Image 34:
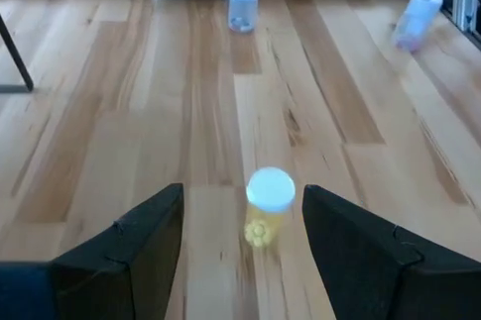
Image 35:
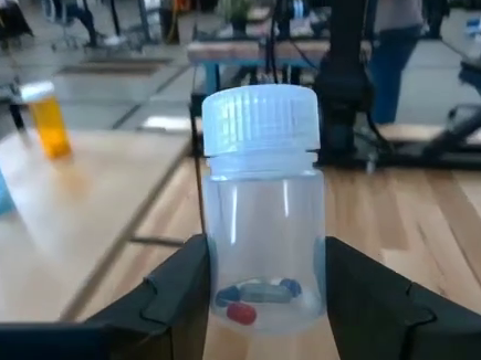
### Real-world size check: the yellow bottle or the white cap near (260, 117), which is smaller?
the white cap

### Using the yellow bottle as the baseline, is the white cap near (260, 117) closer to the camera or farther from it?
closer

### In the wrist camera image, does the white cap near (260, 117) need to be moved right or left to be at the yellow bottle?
left

